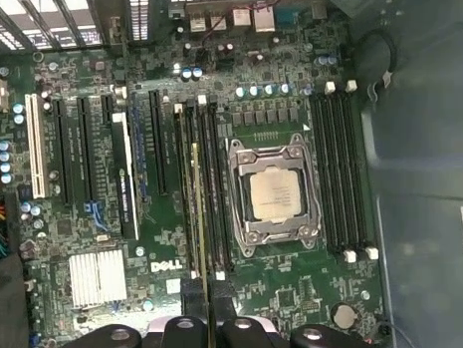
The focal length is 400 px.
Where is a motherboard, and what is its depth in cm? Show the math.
Location: (255, 197)
Edge pixels: (21, 205), (365, 169)
Size in the image = √((365 − 21)² + (205 − 169)²) = 346 px
Actual size ≈ 30.4 cm
Depth = focal length × actual size ÷ size in the image = 400 × 30.4 ÷ 346 = 35.1 cm
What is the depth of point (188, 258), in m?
0.34
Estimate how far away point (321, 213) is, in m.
0.35
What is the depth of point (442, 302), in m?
0.28
